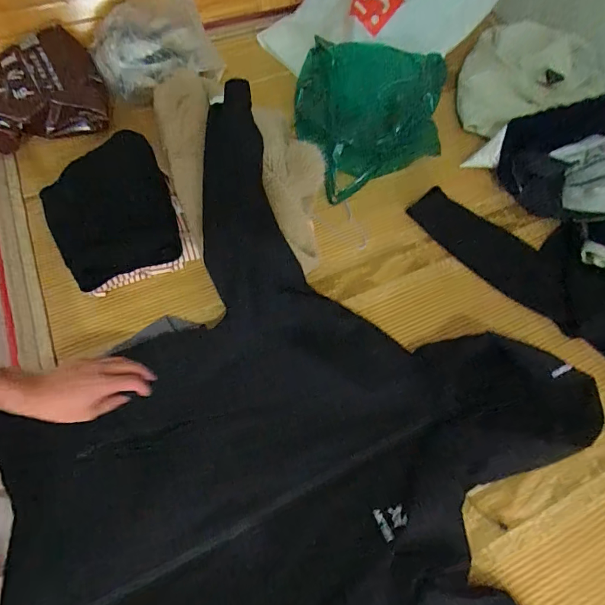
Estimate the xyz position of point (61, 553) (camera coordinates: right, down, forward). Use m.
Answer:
(-0.339, 0.353, 0.548)

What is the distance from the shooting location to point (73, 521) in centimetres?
56.7

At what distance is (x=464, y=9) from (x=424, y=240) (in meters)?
0.716

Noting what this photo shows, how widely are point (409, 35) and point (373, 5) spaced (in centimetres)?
13.3

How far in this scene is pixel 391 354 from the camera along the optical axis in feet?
2.179

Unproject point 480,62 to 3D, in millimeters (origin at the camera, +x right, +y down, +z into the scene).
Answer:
(462, -621, 1008)

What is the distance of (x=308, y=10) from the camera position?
3.557 feet

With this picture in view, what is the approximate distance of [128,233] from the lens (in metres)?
0.796

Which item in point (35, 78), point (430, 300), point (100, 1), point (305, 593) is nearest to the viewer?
point (305, 593)

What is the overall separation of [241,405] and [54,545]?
319 millimetres

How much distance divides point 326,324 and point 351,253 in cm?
20.7

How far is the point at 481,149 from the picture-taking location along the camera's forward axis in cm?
88.1

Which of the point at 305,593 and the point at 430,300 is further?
the point at 430,300

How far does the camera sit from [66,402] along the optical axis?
0.478m

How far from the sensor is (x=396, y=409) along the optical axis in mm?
637

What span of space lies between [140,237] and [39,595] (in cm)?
58.8

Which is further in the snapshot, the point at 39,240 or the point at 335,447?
the point at 39,240

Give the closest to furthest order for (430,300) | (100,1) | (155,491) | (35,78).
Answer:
(155,491), (430,300), (35,78), (100,1)

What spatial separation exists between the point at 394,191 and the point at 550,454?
57.9 cm

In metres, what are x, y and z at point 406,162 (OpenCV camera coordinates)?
(0.239, -0.322, 0.898)

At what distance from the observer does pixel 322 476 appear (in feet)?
1.951

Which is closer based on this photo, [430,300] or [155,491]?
[155,491]

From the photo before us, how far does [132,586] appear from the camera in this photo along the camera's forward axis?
527 millimetres
